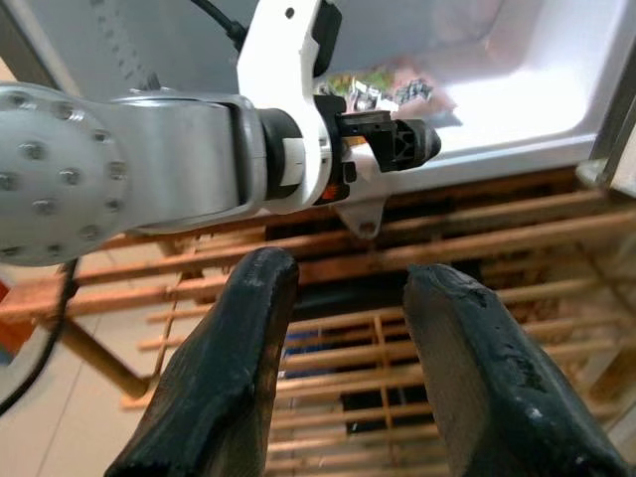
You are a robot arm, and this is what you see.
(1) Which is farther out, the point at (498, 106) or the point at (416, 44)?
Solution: The point at (416, 44)
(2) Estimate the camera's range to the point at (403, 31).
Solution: 435 millimetres
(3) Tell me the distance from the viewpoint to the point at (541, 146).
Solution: 314 millimetres
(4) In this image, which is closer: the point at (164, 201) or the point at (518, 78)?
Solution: The point at (164, 201)
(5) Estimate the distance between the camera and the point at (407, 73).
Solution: 366 millimetres
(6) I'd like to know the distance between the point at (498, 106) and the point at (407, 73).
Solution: 86 millimetres
